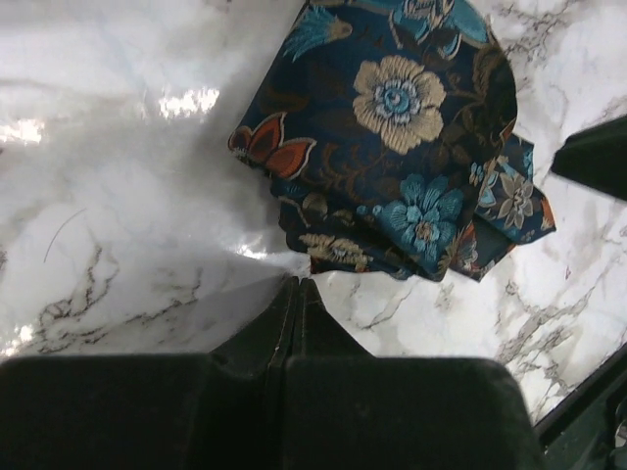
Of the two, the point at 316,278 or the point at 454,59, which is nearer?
the point at 454,59

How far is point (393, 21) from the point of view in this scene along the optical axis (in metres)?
0.100

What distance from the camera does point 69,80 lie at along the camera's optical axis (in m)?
0.105

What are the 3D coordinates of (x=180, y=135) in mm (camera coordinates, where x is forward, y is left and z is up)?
(123, 44, 33)

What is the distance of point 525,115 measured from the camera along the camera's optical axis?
8.52 inches

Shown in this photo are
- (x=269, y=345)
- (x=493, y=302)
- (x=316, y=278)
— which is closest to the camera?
(x=269, y=345)

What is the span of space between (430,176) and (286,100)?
4.5 cm

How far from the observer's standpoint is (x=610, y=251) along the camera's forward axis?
30.4cm

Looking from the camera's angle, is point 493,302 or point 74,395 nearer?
point 74,395

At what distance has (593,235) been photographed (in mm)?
283

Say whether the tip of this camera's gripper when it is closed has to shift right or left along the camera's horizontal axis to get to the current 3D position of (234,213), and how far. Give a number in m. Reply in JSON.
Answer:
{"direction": "left", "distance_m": 0.023}

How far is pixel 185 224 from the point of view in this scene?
5.05 inches

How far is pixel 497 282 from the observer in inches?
8.98

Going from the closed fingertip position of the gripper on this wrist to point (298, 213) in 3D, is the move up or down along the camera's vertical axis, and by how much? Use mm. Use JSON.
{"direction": "up", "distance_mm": 27}

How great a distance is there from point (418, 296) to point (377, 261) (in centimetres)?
8.0

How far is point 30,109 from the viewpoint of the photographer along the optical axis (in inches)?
4.02

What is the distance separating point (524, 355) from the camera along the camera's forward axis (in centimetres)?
25.9

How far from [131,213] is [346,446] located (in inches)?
4.35

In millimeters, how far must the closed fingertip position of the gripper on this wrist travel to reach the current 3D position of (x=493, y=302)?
140

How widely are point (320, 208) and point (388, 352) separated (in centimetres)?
10.5

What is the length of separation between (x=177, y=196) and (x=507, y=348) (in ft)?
0.738

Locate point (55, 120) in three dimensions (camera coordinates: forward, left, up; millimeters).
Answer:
(105, 72, 33)

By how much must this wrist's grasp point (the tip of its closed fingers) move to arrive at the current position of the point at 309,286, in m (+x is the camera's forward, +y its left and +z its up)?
(-0.015, -0.004, 0.002)

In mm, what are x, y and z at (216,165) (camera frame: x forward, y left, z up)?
(130, 34, 25)

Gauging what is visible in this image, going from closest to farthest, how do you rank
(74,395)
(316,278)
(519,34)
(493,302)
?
(74,395) < (316,278) < (519,34) < (493,302)

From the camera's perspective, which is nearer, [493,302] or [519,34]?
[519,34]

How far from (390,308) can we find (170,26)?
14.4 cm
